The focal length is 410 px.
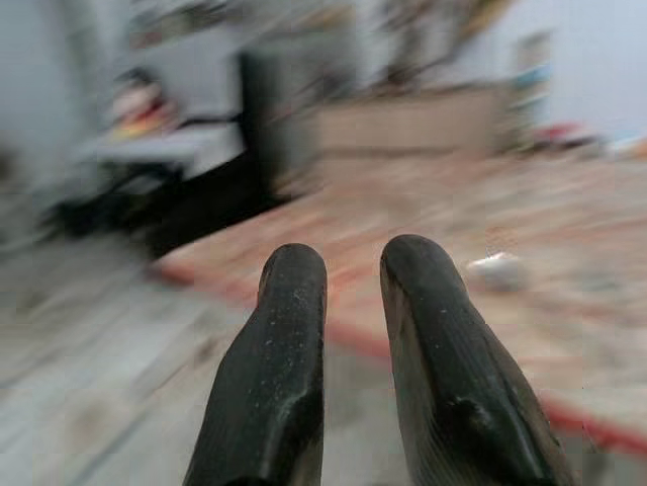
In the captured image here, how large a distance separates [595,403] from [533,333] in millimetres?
93

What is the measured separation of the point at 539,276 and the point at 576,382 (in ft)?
0.633

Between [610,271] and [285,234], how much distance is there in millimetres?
511

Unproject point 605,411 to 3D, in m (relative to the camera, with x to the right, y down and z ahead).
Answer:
(0.211, 0.126, 0.305)

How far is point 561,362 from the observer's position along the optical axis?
0.358m

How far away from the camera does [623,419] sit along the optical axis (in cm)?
29.7

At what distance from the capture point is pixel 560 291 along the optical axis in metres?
0.471

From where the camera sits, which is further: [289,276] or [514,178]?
[514,178]

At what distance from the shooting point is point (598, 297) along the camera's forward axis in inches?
17.83

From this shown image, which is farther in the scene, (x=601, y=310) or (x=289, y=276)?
(x=601, y=310)

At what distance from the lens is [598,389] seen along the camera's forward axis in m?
0.326

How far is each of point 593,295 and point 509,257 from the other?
0.387 ft

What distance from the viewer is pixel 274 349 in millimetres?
63

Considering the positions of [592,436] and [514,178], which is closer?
[592,436]

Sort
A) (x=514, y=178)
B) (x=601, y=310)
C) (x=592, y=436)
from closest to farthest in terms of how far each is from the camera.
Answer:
(x=592, y=436)
(x=601, y=310)
(x=514, y=178)

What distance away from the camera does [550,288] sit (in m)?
0.479

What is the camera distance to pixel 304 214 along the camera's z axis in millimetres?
893

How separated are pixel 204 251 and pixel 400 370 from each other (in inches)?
27.30

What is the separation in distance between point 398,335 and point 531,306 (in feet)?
1.387

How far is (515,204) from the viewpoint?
33.05 inches

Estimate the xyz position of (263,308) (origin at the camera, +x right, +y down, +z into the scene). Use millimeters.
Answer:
(-11, 12, 76)

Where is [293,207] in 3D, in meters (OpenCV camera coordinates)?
(-0.074, -0.084, 0.958)

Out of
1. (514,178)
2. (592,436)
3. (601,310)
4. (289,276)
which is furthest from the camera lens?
(514,178)
